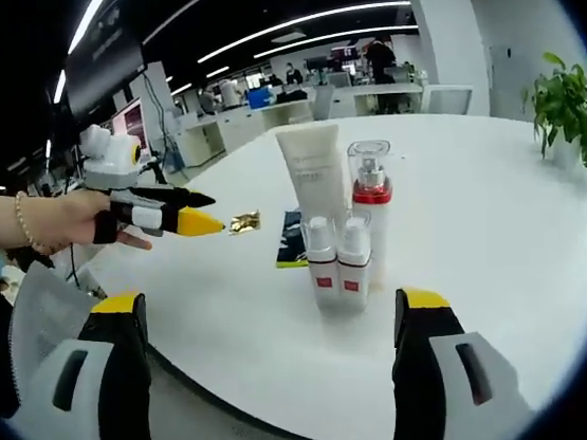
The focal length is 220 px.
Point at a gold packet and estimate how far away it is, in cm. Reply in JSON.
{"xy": [243, 222], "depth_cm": 45.6}
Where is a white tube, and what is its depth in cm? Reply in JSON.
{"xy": [309, 148], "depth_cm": 20.4}
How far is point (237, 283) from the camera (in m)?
0.308
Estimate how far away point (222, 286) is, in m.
0.310
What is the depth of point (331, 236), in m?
0.189
